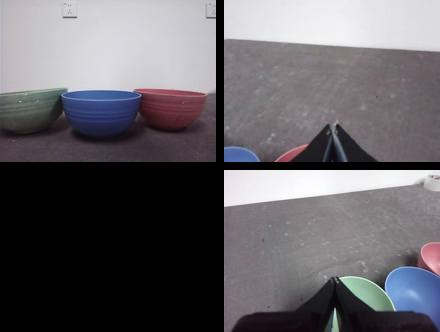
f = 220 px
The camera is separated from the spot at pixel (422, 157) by 0.405 metres.
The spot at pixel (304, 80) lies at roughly 0.663 metres from the camera.
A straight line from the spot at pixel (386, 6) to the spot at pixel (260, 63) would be 0.467 metres long.
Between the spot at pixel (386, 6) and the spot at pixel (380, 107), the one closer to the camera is the spot at pixel (380, 107).
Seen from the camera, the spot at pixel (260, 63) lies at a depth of 0.785 metres.
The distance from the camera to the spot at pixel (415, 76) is 0.625 metres.
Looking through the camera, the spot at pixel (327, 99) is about 0.575 metres away.
